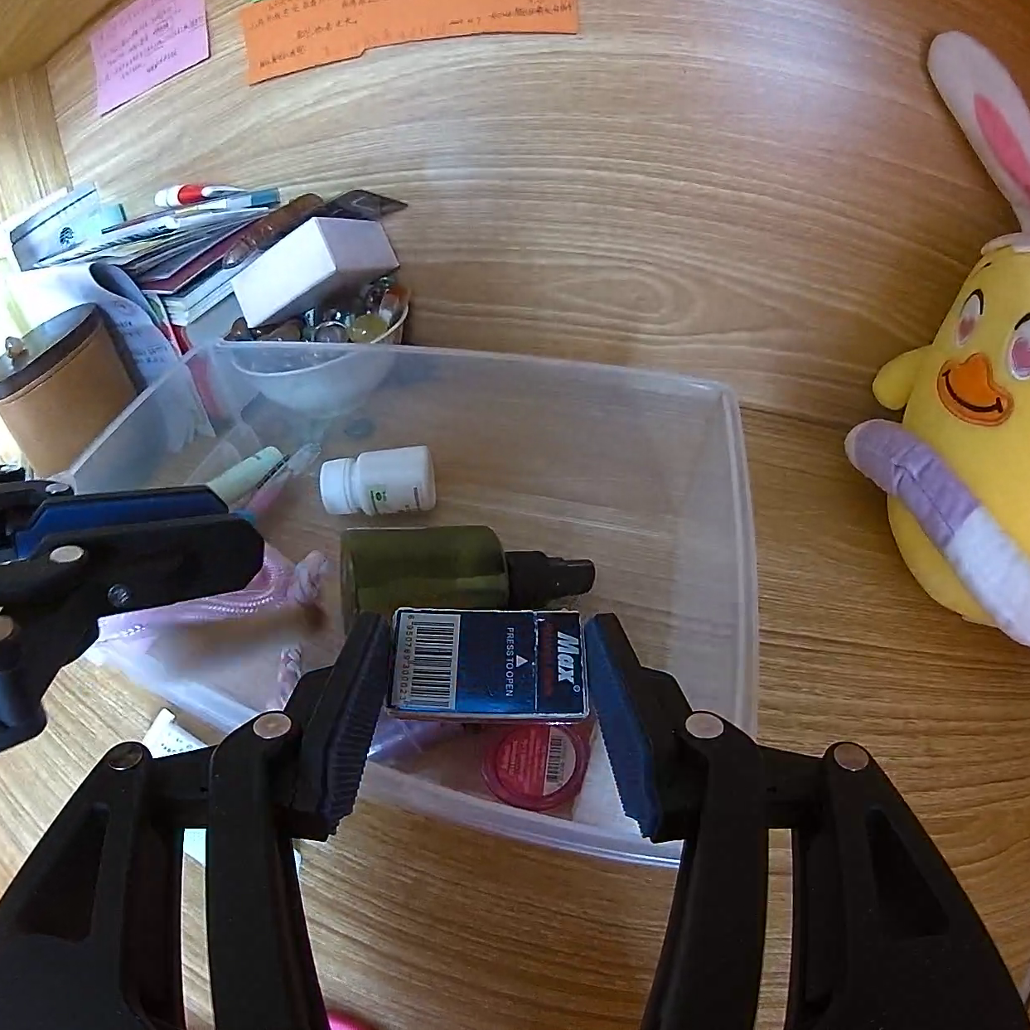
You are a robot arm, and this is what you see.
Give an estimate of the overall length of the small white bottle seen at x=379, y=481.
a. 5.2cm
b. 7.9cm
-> a
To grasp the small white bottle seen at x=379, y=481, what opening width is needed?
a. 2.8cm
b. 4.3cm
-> a
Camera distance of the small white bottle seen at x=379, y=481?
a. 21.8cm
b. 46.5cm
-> a
